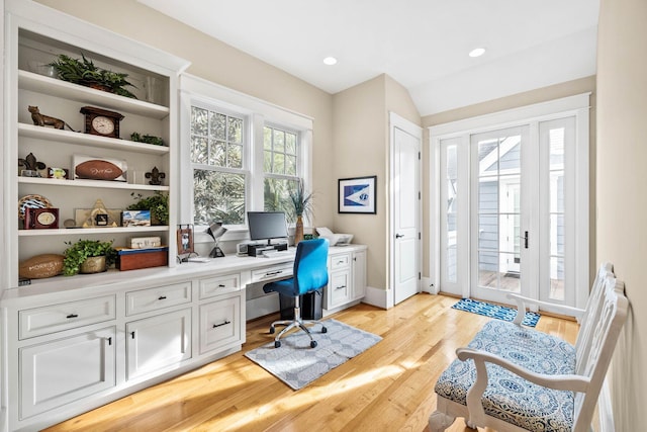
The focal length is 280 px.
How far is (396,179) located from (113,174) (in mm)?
3029

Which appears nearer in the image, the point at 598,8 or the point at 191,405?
the point at 191,405

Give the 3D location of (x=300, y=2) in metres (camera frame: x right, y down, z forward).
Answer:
(-0.19, -1.80, 2.39)

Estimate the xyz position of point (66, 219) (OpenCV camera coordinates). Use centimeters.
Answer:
(-187, 2, 207)

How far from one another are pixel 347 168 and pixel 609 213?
2751 mm

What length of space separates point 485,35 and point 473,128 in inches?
49.3

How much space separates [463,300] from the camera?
3.86m

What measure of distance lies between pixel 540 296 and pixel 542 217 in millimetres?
968

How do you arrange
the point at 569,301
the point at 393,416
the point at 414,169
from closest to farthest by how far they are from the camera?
the point at 393,416, the point at 569,301, the point at 414,169

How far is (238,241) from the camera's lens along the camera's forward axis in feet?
10.2

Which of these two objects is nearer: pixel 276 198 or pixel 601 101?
pixel 601 101

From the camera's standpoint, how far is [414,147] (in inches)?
164

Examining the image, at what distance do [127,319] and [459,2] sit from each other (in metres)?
3.48

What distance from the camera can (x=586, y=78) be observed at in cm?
308

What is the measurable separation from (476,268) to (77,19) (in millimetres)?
4699

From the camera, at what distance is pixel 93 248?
203 cm

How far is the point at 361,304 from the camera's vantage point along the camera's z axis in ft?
12.4

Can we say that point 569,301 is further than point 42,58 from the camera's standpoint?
Yes

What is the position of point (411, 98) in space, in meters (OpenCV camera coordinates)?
(1.29, -1.71, 4.14)

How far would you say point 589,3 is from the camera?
2369 mm

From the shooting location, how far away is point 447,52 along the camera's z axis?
3.13 meters

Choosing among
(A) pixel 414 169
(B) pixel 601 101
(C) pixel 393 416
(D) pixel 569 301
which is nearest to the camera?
(C) pixel 393 416

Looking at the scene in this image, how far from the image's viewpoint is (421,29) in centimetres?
275
